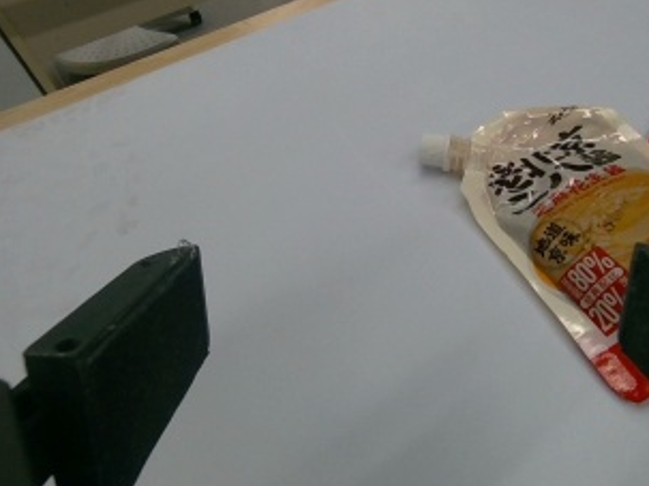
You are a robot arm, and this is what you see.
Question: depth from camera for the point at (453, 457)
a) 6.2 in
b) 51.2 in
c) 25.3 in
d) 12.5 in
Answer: a)

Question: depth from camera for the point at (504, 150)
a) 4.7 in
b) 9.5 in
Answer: b)

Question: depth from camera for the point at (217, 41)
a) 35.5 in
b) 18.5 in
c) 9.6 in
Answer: b)

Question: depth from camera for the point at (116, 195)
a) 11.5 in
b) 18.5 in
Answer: a)

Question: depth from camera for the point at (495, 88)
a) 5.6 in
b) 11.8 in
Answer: b)

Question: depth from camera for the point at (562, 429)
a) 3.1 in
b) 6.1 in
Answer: b)

